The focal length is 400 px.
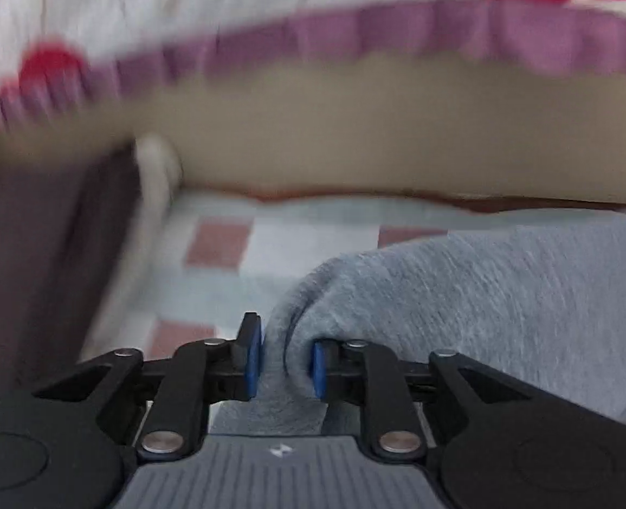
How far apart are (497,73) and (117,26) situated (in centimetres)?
35.0

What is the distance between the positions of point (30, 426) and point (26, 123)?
551 mm

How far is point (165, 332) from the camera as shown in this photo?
410 mm

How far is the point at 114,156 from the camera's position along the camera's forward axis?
39.0cm

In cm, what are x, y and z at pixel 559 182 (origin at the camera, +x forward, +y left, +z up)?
(35.0, -25.1, 7.2)

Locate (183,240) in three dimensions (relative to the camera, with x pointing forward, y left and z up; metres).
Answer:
(0.470, 0.155, 0.016)

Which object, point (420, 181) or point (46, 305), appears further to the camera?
point (420, 181)

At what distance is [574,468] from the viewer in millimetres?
51

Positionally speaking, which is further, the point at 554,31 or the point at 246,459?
the point at 554,31

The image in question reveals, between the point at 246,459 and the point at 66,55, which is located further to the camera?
the point at 66,55

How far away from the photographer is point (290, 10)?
286 millimetres

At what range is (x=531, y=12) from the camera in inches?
8.89

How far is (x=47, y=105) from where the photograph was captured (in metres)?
0.405

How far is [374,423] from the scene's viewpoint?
70mm

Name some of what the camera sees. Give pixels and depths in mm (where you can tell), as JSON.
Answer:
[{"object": "grey garment", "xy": [517, 302]}, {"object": "checked mat", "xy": [219, 242], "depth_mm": 467}]

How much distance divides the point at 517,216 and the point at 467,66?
0.173m

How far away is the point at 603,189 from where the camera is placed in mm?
336

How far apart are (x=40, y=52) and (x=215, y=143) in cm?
24.2
